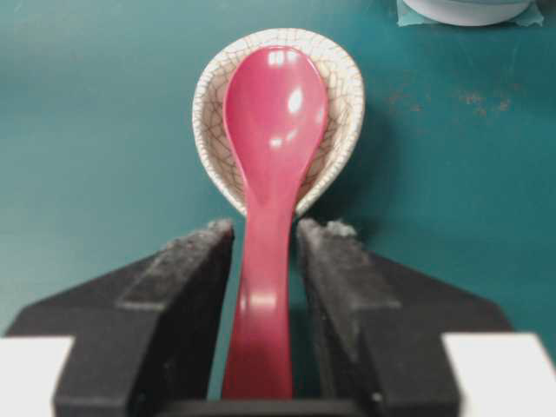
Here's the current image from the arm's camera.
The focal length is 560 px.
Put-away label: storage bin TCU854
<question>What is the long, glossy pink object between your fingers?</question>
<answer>It is a spoon.</answer>
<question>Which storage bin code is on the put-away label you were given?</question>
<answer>Bin TCU854</answer>
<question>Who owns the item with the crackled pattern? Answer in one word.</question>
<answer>Unknown</answer>
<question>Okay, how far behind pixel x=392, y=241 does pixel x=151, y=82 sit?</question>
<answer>About 5.4 cm.</answer>
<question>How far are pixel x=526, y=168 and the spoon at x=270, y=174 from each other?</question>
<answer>Around 9.6 cm, point to point.</answer>
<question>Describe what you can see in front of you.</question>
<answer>A glossy pink spoon lies with its head over a small cream dish that has a crackled pattern, on a dark green surface. My gripper's dark fingers are on either side of the spoon's handle. Part of a white and pale teal object shows at the top right.</answer>
